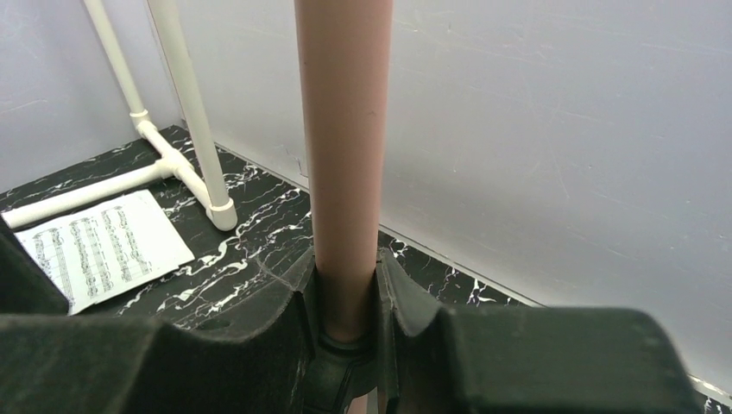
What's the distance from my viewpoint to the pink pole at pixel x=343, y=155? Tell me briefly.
Approximately 8.3 cm.

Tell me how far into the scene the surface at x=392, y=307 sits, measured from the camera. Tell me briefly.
The camera is 8.6 cm from the surface at x=392, y=307.

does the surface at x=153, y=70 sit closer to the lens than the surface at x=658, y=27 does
No

